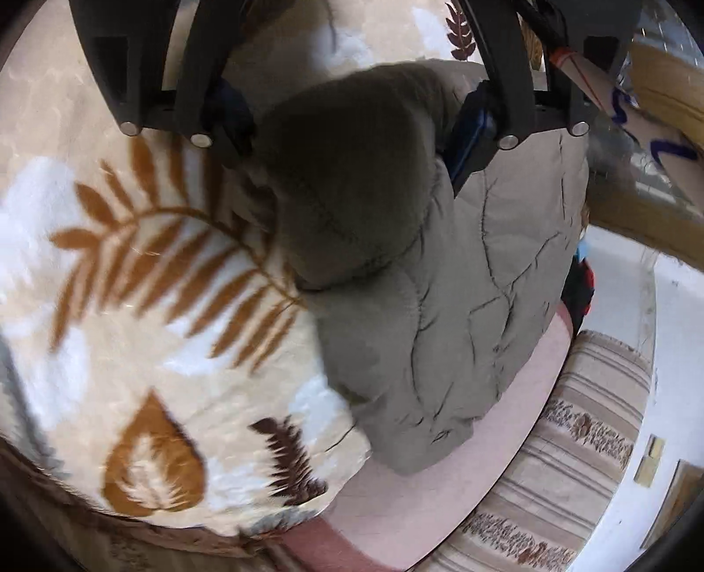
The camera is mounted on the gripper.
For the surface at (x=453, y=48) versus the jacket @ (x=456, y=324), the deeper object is the surface at (x=453, y=48).
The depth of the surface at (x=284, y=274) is fifteen centimetres.
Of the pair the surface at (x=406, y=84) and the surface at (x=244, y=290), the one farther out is the surface at (x=244, y=290).
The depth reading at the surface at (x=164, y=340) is eleven centimetres.
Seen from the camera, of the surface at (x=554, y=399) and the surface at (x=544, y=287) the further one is the surface at (x=554, y=399).
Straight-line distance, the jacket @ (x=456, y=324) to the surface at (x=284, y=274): ten centimetres.
